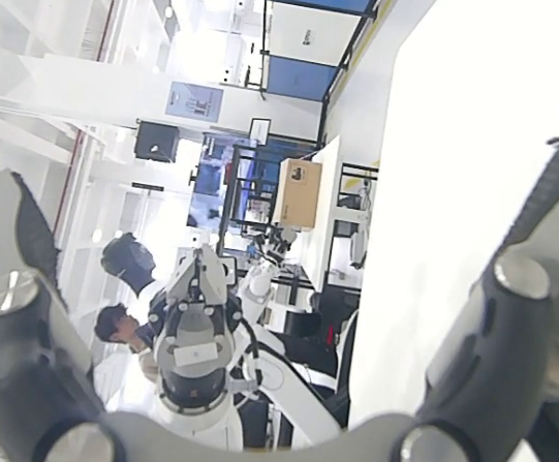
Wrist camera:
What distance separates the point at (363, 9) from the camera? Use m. 3.671 m
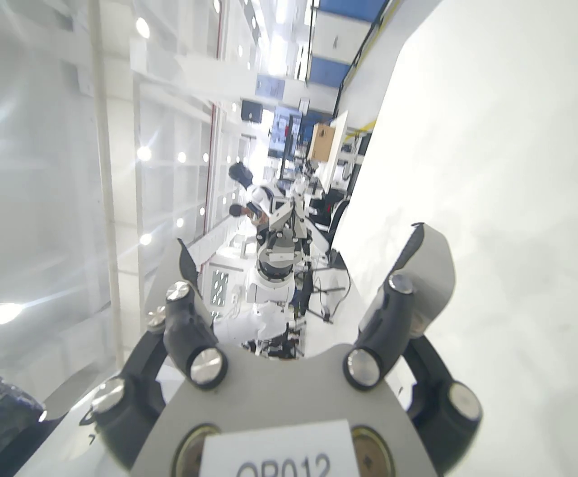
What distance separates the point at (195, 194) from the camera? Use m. 4.859 m
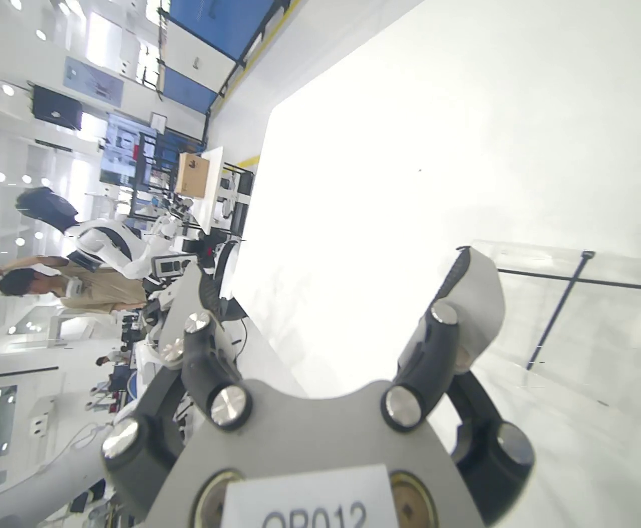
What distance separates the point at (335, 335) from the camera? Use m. 0.337 m
